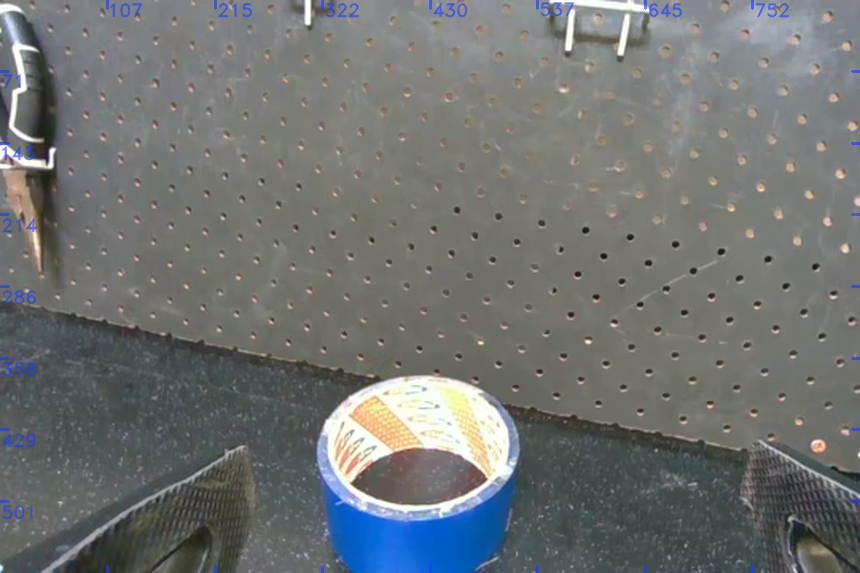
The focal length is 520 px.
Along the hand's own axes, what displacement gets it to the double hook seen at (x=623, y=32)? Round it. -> Right 6 centimeters, then up 6 centimeters, then forward 25 centimeters
